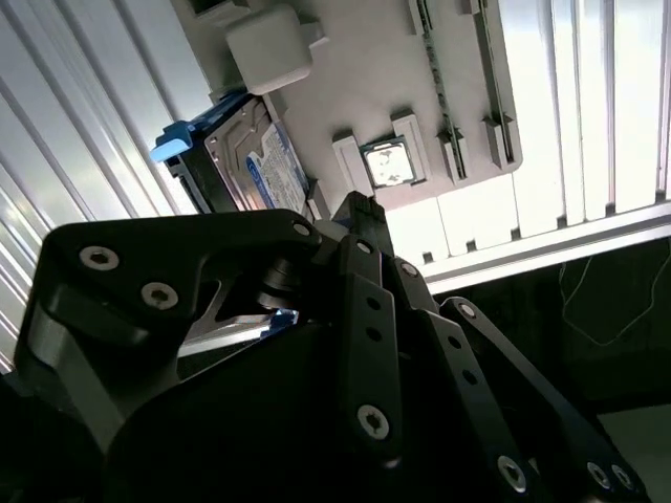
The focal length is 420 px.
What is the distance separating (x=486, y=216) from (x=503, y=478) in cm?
32.4

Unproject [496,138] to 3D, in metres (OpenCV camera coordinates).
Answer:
(0.117, -0.080, 0.298)

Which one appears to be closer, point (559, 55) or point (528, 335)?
point (559, 55)

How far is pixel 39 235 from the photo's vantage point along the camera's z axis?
0.384 meters

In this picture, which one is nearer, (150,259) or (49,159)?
(150,259)

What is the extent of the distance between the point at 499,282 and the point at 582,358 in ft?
1.671

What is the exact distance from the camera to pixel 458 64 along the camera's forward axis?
0.295m

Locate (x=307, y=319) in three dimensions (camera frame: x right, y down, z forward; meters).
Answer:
(-0.007, 0.019, 0.111)

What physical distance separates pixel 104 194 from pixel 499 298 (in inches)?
51.56

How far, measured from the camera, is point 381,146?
319 mm

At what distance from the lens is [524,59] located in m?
0.300

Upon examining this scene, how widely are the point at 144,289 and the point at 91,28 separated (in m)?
0.315

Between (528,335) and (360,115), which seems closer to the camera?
(360,115)

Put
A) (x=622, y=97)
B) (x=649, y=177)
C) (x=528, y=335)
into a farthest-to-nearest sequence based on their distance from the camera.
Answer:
(x=528, y=335) → (x=649, y=177) → (x=622, y=97)

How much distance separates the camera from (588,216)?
0.359m

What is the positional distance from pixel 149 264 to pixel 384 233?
0.290 ft

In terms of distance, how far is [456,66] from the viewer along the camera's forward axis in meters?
0.296

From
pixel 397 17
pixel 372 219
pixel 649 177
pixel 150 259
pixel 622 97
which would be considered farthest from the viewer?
pixel 649 177

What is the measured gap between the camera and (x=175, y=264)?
0.081 meters

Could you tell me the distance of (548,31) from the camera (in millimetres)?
291

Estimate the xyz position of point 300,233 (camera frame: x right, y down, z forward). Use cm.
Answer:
(-0.9, -0.4, 11.4)

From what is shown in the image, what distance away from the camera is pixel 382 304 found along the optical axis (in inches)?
3.82

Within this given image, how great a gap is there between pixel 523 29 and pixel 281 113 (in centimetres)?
18.2
